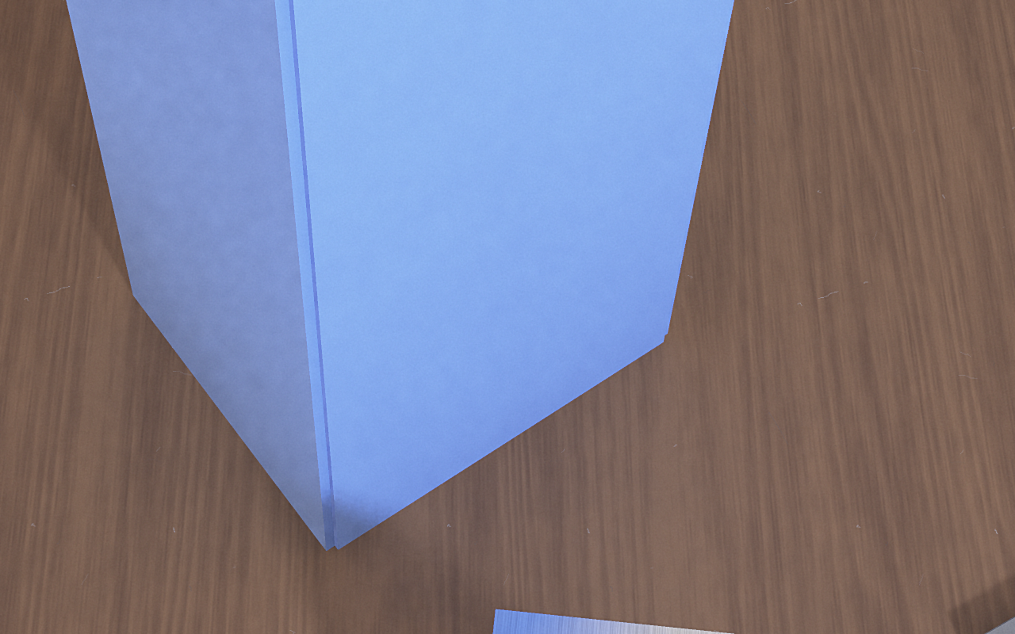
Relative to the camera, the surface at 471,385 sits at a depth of 45.9 in.
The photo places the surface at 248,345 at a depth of 43.9 in.
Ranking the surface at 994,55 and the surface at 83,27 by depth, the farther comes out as the surface at 994,55.
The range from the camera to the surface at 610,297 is 47.1 in.
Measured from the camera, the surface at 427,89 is 35.4 in away.
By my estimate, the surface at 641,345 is 50.6 in from the camera.
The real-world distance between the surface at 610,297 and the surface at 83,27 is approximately 13.5 in.
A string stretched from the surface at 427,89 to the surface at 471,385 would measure 11.8 in.
